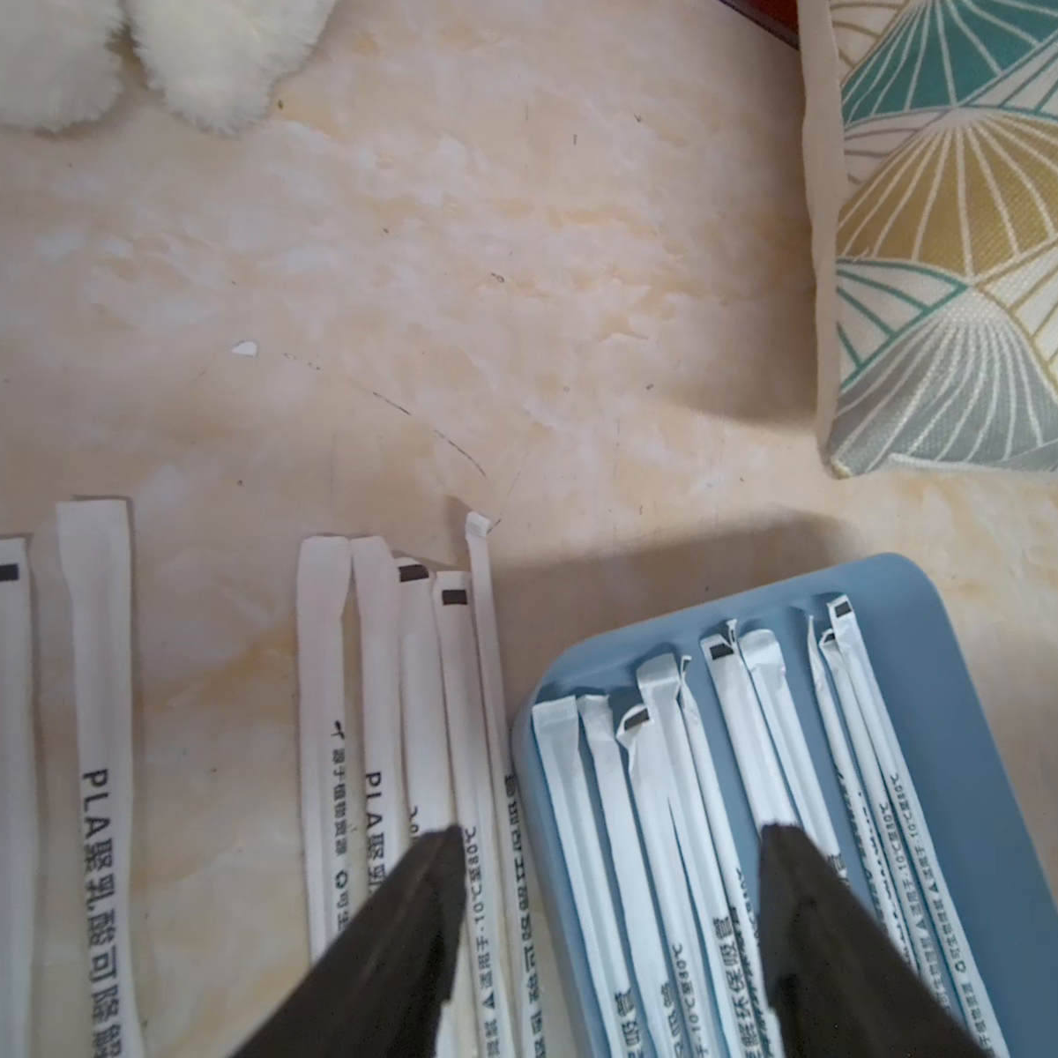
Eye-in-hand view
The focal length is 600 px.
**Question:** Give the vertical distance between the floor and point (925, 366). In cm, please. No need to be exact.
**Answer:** approx. 10 cm

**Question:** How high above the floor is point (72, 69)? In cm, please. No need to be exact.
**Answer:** approx. 3 cm

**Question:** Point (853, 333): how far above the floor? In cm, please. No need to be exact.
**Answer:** approx. 8 cm

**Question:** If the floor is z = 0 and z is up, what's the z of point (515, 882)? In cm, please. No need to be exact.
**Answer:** approx. 0 cm

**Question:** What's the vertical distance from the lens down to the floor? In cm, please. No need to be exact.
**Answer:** approx. 20 cm

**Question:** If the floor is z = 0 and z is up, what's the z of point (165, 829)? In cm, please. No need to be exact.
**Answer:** approx. 0 cm

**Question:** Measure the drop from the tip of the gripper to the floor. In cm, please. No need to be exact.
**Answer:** approx. 10 cm

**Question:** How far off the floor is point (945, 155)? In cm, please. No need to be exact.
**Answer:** approx. 11 cm

